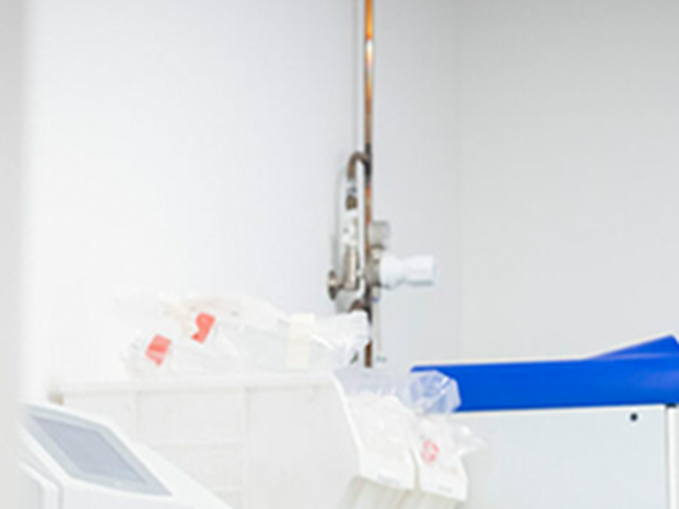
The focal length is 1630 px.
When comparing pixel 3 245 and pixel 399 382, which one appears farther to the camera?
pixel 399 382

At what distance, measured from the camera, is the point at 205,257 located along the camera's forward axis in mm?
2067

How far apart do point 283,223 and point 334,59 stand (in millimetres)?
370

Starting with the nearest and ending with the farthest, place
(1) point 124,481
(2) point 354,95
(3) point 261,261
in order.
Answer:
1. (1) point 124,481
2. (3) point 261,261
3. (2) point 354,95

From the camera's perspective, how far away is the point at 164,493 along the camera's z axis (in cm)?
108

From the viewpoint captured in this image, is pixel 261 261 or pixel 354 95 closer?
pixel 261 261

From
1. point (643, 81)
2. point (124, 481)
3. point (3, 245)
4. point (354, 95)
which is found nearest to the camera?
point (3, 245)

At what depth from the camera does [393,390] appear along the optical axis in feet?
5.11

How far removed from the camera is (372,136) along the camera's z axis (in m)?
2.74

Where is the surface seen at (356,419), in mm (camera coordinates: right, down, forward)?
(16, 147, 1463)

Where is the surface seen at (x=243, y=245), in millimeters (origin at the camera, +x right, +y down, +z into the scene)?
(-127, -12, 2212)

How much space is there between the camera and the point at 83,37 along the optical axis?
178 centimetres

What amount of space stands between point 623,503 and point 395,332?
1.10 m

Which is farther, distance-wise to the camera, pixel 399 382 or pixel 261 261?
pixel 261 261

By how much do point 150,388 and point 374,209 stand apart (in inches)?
51.2

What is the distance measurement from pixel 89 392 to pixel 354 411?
26 cm

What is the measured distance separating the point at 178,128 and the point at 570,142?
4.71ft

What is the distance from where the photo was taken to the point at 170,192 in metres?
1.97

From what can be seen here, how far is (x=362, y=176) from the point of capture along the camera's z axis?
103 inches

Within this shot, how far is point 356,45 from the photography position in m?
2.71

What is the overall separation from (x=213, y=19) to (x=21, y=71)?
1.92 m

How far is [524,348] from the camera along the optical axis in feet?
10.8

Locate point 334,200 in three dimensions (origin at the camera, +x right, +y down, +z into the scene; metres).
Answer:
(-0.01, -0.08, 2.59)
